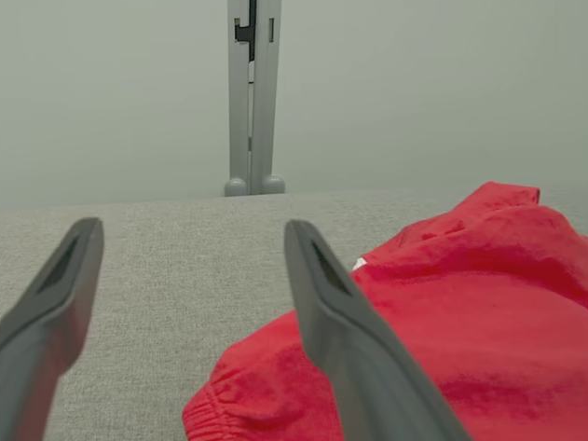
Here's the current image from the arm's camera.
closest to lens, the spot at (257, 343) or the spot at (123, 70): the spot at (257, 343)
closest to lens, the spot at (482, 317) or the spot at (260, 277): the spot at (482, 317)
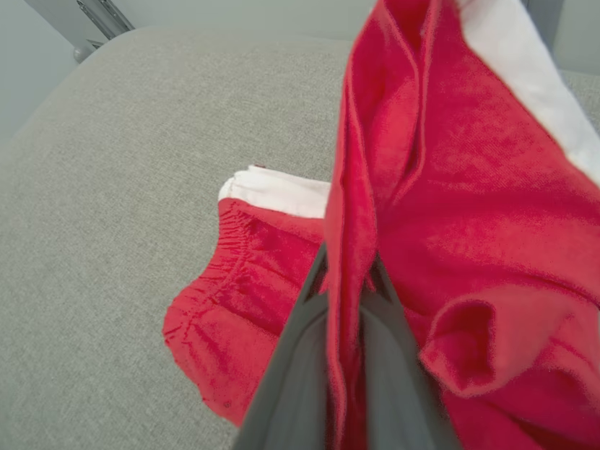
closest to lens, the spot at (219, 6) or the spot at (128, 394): the spot at (128, 394)
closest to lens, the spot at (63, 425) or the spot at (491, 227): the spot at (491, 227)
